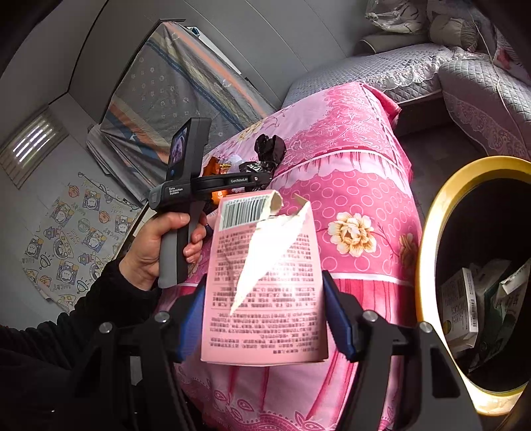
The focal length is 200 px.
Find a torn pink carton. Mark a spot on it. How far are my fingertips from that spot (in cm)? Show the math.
Where the fingertips would meet: pixel (267, 282), depth ≈ 12.9 cm
Torn pink carton: pixel (264, 300), depth ≈ 9.9 cm
Forward = object depth - fingertip depth = 9.9 - 12.9 = -3.0 cm
Right of the fingertips ≈ -0.2 cm
Down from the fingertips ≈ 0.1 cm
Straight-line distance = sqrt(forward^2 + right^2 + down^2) = sqrt((-3.0)^2 + (-0.2)^2 + 0.1^2) = 3.0 cm
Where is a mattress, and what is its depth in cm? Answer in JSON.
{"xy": [408, 83], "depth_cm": 59.8}
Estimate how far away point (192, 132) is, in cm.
21.5
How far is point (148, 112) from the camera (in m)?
1.444
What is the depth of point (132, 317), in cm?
22.6
